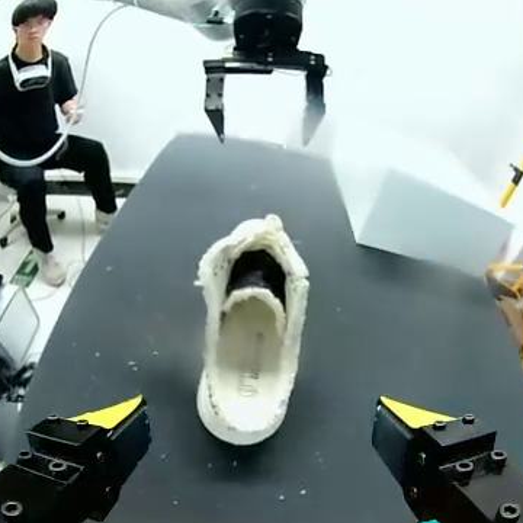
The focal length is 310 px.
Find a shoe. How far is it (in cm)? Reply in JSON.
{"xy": [252, 272], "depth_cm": 28.6}
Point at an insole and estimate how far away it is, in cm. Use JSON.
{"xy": [249, 350], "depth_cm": 28.1}
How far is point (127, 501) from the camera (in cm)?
18.6
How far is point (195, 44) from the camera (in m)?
1.043
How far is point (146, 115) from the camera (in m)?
1.312
